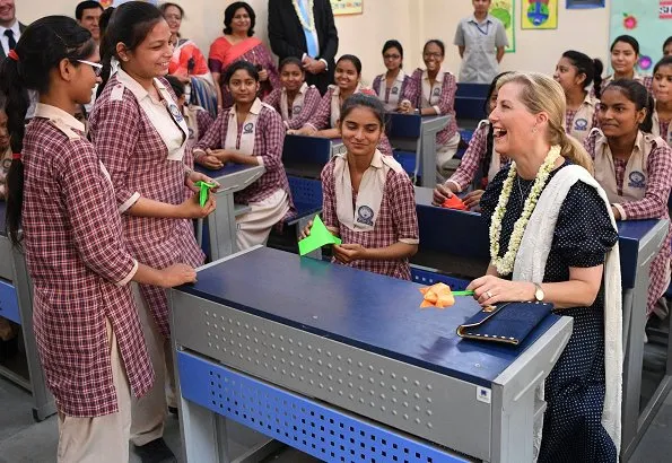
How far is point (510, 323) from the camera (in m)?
1.546
